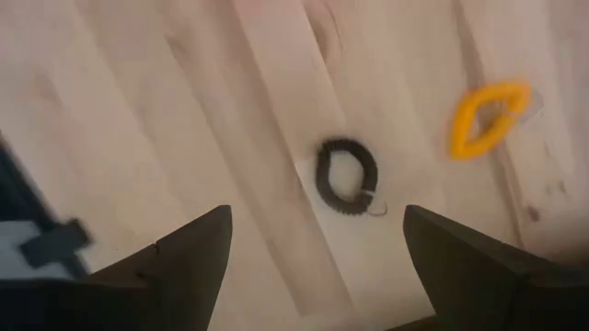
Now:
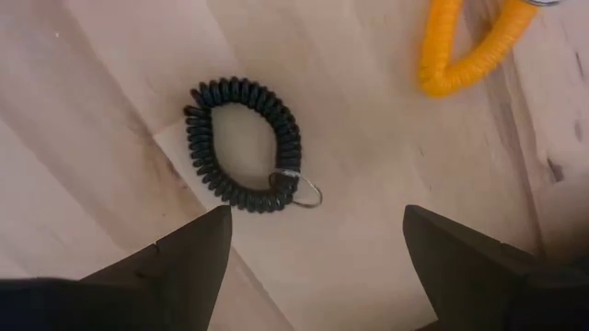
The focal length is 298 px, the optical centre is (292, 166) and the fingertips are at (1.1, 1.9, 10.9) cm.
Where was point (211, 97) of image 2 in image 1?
[331, 146]
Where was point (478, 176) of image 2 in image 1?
[483, 211]
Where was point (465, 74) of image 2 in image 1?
[476, 150]
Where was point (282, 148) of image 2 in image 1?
[367, 178]
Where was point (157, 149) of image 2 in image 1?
[295, 173]
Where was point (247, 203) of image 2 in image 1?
[340, 207]
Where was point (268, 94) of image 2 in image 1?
[362, 148]
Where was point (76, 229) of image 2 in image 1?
[235, 213]
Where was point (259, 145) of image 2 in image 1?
[352, 177]
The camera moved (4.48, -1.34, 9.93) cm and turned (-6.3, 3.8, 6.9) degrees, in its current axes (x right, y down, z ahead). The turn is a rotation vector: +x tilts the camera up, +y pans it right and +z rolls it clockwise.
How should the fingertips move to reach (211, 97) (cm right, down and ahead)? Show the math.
Match in image 1: (331, 146)
Lens distortion: small
Corrected for the turn = (331, 146) rotated by (6.3, -3.8, -6.9) degrees = (307, 110)
Parallax in x = 307 - 211 = 96 px
Pixels from centre = 307 - 292 = 15 px
Depth = (focal length * move right - pixels from centre * move ahead) / parallax = (298 * 4.48 - 15 * 9.93) / 96 = (1335.04 - 148.95) / 96 = 1186.09 / 96 = 12.4 cm
Right of the camera = (x - centre x) * depth / focal length = (211 - 292) * 12.4 / 298 = -3.4 cm
Down from the camera = (y - centre y) * depth / focal length = (97 - 166) * 12.4 / 298 = -2.9 cm
Offset = (right, down, depth) - fingertips = (-3.4, -2.9, 12.4) - (1.1, 1.9, 10.9) = (-4.5, -4.8, 1.5) cm
Between the fingers? no
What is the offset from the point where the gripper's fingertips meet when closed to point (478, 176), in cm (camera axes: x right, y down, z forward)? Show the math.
Match in image 1: (483, 211)
Lens distortion: small, but the parallax is too slight for a reliable depth
Depth ~ 15.0 cm
Right of the camera = (x - centre x) * depth / focal length = (478 - 292) * 15.0 / 298 = 9.4 cm
Down from the camera = (y - centre y) * depth / focal length = (176 - 166) * 15.0 / 298 = 0.5 cm
Offset = (right, down, depth) - fingertips = (9.4, 0.5, 15.0) - (1.1, 1.9, 10.9) = (8.3, -1.4, 4.1) cm
Between the fingers? no
